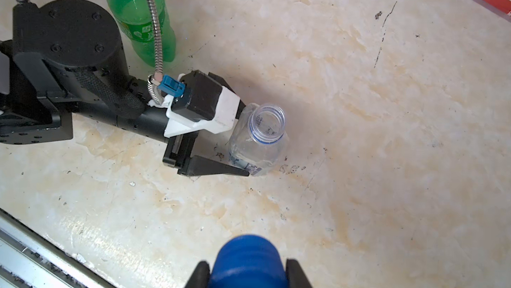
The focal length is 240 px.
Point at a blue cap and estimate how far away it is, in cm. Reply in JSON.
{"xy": [249, 283], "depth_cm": 8.1}
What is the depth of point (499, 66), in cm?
44.4
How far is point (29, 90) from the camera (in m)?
0.201
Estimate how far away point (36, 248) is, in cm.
29.8
